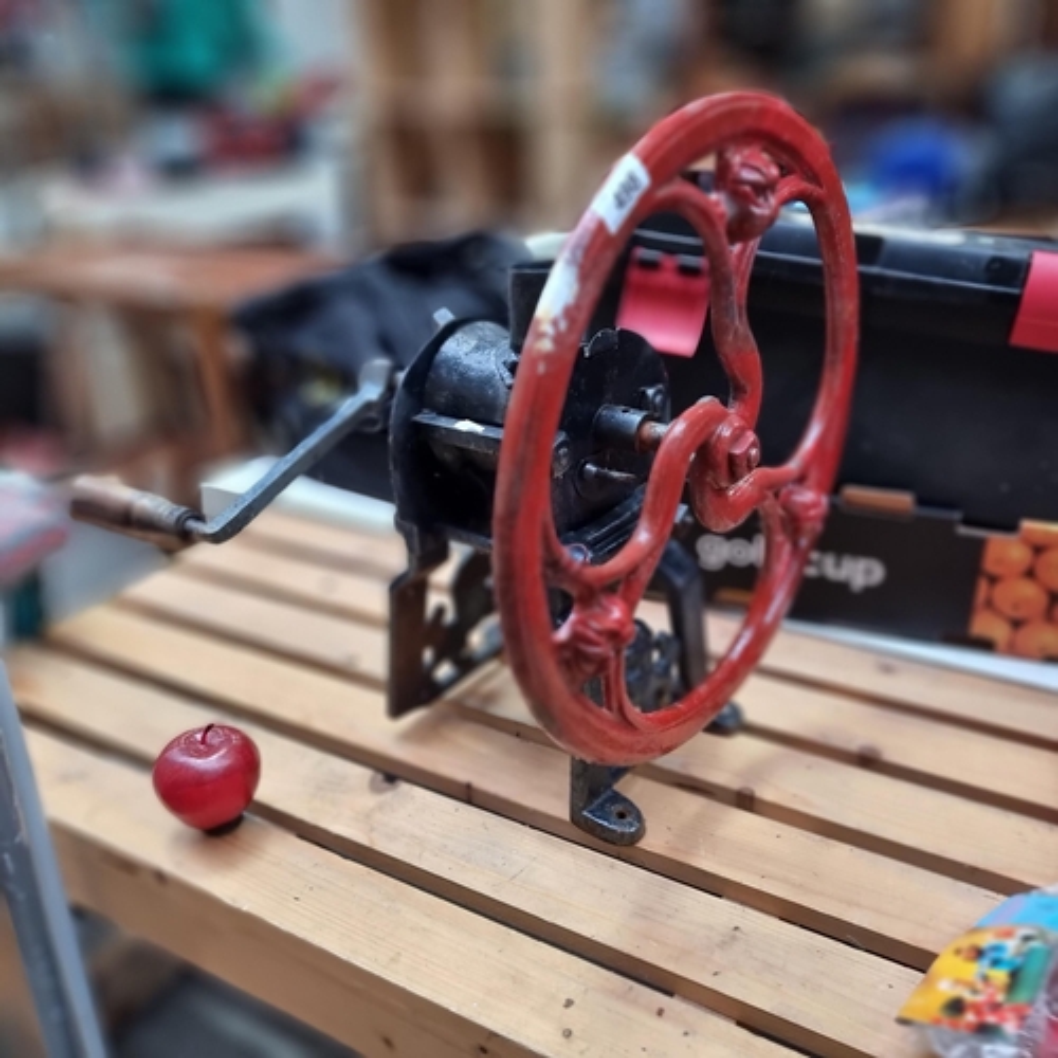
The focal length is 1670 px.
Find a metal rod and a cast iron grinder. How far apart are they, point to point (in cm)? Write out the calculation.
Metal rod: pixel (248, 504), depth ≈ 113.2 cm
Cast iron grinder: pixel (595, 462), depth ≈ 113.2 cm
Offset in the image plane ≈ 23.6 cm
Depth offset = 113.2 − 113.2 = 0.0 cm
Total distance = √(offset in the image plane² + depth offset²) = √(23.6² + 0.0²) = 23.6 cm
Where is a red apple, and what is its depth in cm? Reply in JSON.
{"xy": [208, 775], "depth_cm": 117.1}
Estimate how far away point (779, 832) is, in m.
1.191
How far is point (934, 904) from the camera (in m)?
1.123
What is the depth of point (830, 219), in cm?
114.8
